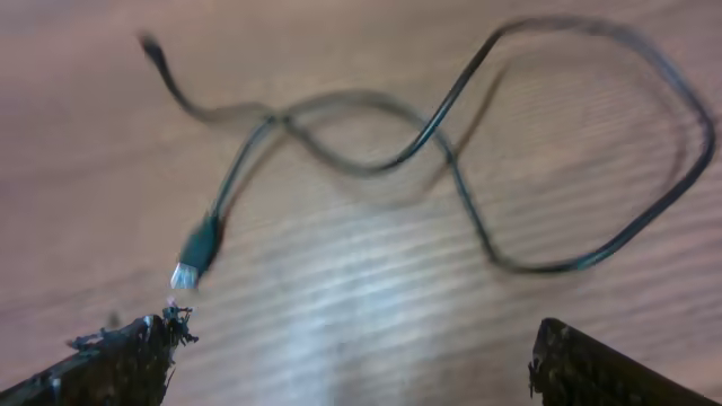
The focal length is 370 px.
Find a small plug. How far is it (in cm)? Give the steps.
Pixel: (201, 247)
Opposite edges: (181, 288), (217, 216)
Size in pixels = sqrt((217 - 181)**2 + (288 - 216)**2) = 80 px
Actual size ~ 5.2 cm
Distance = focal length * actual size / size in pixels = 370 * 5.2 / 80 = 24.1 cm
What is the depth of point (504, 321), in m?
0.200
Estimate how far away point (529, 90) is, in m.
0.247
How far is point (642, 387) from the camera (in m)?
0.062
